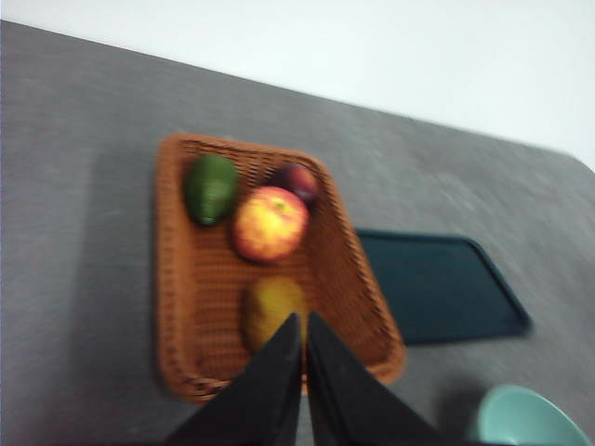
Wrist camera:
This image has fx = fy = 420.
Q1. Sharing only one half of the picture, left or right, which half would mostly show the wicker basket at [177, 307]? Format: JSON
A1. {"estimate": "left"}

Q2. Splitting the image down the middle, would the right piece hold less or more of the wicker basket at [177, 307] than the left piece? Format: JSON
A2. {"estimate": "less"}

